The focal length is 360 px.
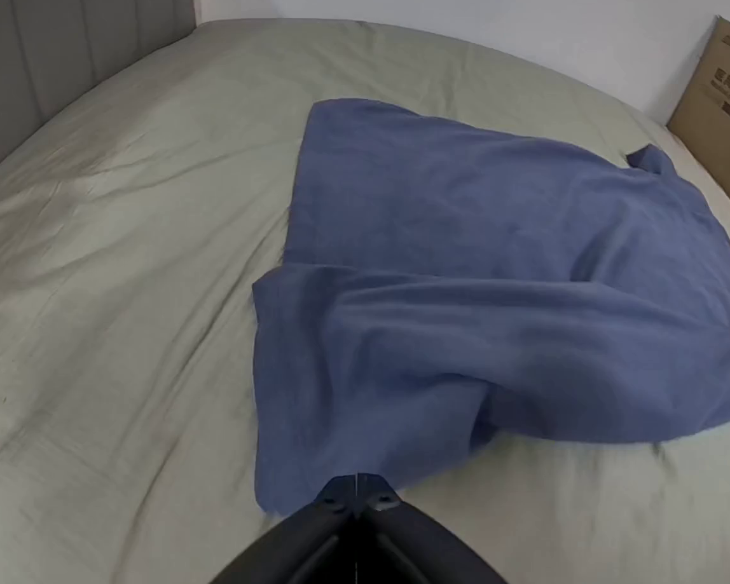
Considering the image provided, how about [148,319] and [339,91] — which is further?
[339,91]

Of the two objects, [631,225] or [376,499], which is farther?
[631,225]

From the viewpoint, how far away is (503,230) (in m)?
0.271

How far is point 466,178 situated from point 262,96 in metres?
0.260

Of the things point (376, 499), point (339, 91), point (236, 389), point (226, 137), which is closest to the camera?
point (376, 499)

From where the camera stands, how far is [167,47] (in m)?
0.587

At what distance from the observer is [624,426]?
17.0cm

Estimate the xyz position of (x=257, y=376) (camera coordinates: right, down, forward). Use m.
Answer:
(-0.053, 0.041, 0.169)

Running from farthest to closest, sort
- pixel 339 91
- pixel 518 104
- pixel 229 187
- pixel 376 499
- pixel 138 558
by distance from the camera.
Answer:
pixel 518 104, pixel 339 91, pixel 229 187, pixel 138 558, pixel 376 499

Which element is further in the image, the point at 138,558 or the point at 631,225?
the point at 631,225

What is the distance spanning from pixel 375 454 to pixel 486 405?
62 mm

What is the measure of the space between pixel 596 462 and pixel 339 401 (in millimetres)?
156

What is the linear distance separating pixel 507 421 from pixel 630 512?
0.105m

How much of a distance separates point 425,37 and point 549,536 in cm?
96.0

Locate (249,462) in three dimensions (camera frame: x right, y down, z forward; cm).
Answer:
(-5.1, 7.5, 14.3)

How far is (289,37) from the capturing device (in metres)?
0.612

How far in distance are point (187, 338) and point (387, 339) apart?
0.349 feet

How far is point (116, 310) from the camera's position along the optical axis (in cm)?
18.2

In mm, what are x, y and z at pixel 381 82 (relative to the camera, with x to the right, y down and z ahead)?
(24, -292, 454)

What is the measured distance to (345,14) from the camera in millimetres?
793

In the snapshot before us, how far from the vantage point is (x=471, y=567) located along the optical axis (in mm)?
56

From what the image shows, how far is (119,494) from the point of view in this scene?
0.397ft

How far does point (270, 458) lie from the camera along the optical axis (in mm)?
144
